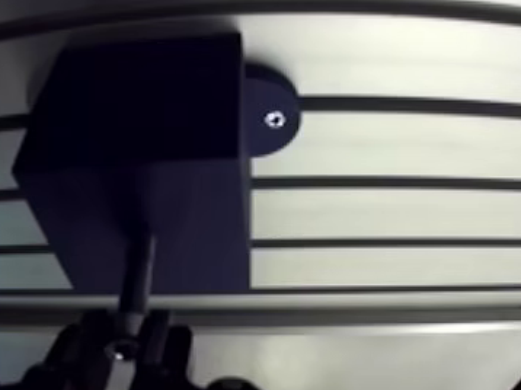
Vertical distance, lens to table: 18.8 centimetres.
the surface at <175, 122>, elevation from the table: 5.2 centimetres.
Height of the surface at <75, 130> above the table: 5.2 centimetres.
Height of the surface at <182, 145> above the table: 6.3 centimetres.
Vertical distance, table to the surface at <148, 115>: 4.7 centimetres.
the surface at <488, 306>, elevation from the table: 0.0 centimetres.
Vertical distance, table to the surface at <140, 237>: 7.2 centimetres.
